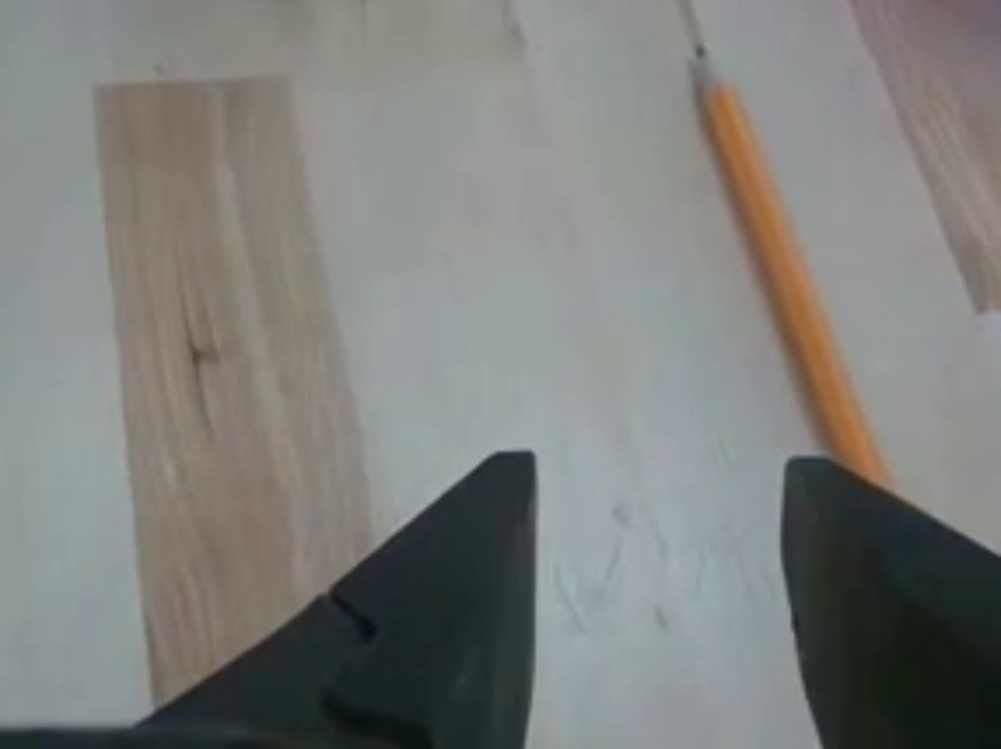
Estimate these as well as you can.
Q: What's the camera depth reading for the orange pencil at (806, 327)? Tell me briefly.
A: Maybe 23.7 centimeters.
